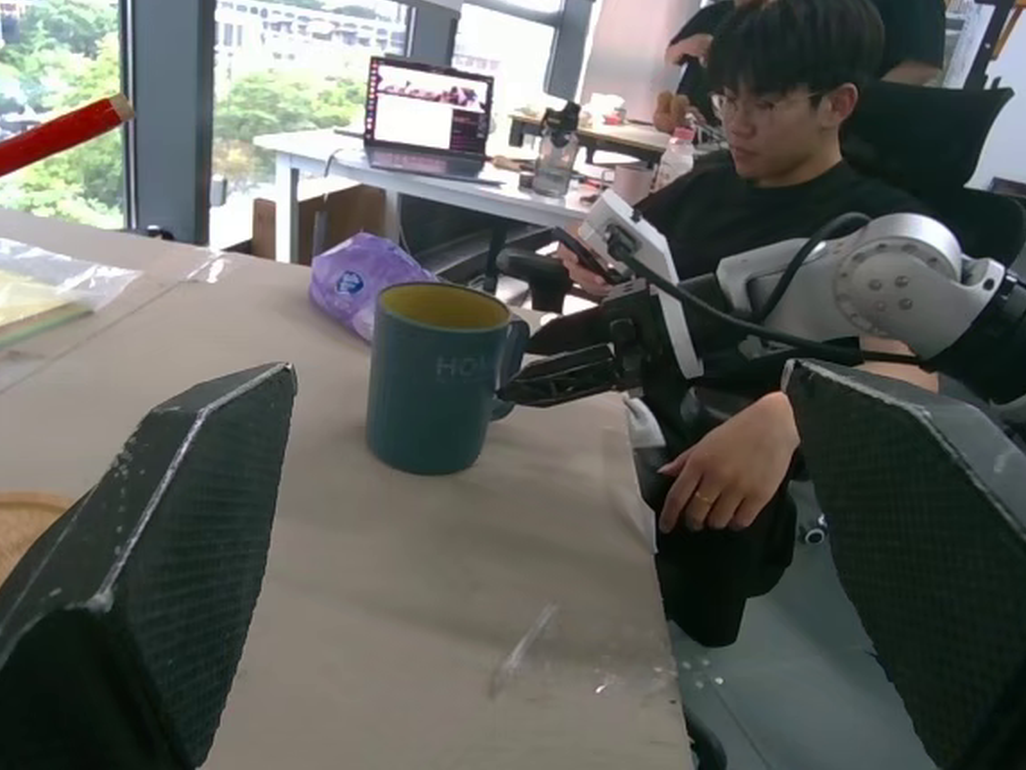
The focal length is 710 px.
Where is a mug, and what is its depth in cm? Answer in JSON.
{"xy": [448, 341], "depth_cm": 36.3}
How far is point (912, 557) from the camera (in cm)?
7.3
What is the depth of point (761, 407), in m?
0.717
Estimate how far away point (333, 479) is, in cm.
38.5
